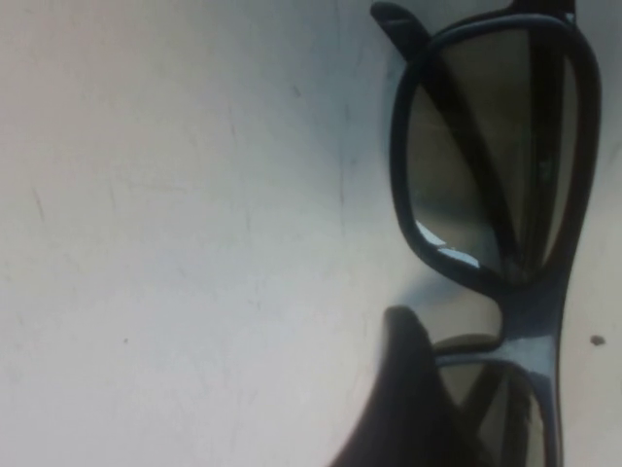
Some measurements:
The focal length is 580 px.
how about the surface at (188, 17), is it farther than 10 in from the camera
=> No.
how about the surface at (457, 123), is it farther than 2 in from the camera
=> Yes.
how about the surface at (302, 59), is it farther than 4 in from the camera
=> Yes.
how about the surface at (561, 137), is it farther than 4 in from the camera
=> Yes.
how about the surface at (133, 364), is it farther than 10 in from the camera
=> No.
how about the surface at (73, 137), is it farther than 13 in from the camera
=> No.
